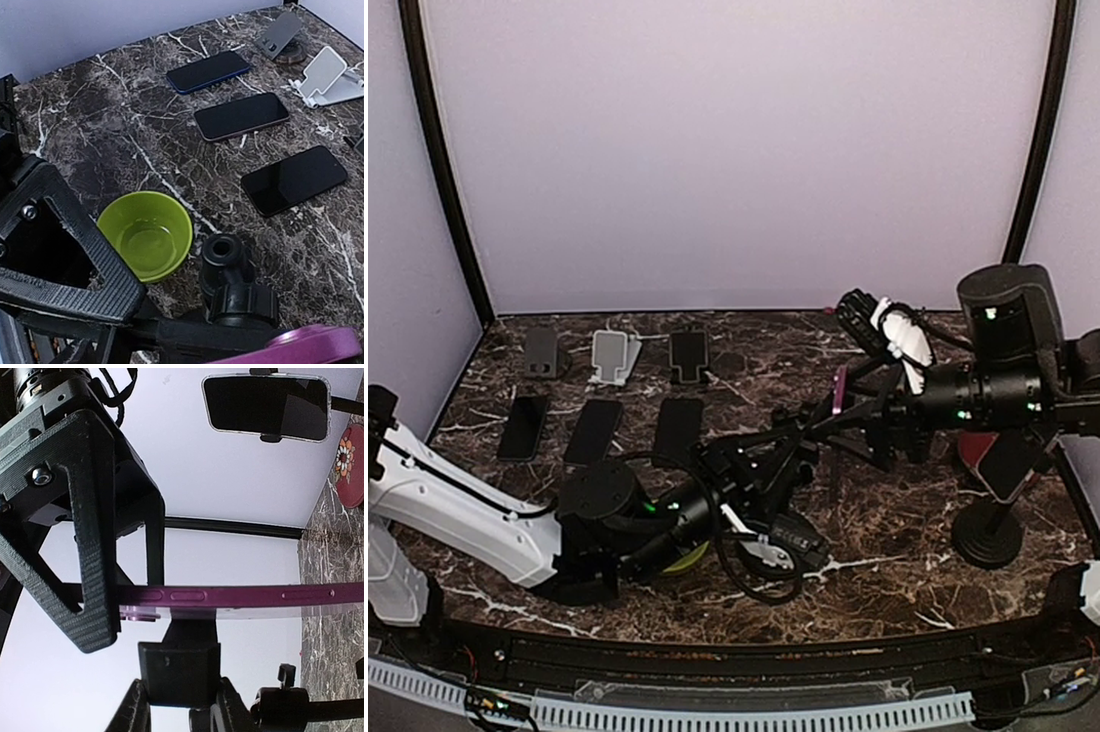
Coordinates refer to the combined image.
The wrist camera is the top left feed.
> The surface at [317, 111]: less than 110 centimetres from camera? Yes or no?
yes
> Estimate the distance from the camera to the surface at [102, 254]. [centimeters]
It's 12.9 centimetres away.
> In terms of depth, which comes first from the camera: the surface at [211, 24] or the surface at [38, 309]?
Pretty sure it's the surface at [38, 309].
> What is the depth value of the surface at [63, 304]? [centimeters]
Close to 11.7 centimetres.
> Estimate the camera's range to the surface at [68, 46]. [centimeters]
Approximately 70.9 centimetres.
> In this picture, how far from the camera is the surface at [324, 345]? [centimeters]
About 6.7 centimetres from the camera.
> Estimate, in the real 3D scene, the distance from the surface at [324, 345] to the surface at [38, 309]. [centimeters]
approx 10.3 centimetres
